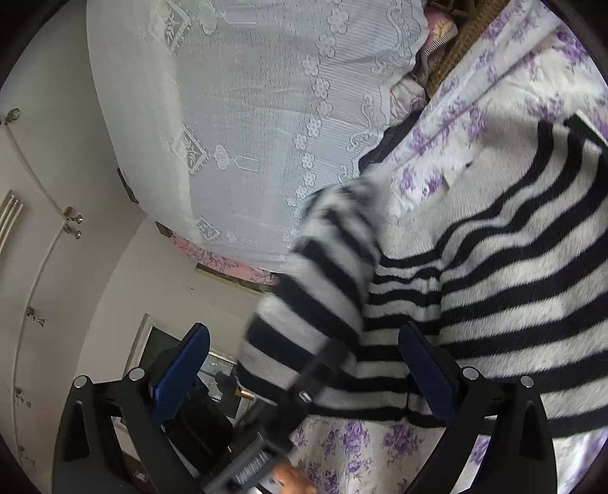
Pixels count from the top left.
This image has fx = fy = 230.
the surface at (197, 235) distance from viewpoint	1.09 m.
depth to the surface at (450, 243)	0.18 m.
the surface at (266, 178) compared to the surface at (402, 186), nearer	The surface at (402, 186).
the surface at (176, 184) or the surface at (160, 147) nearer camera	The surface at (160, 147).
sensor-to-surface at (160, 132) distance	0.60 m.
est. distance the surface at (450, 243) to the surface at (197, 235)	1.14 m.
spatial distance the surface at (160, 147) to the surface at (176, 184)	0.18 m.
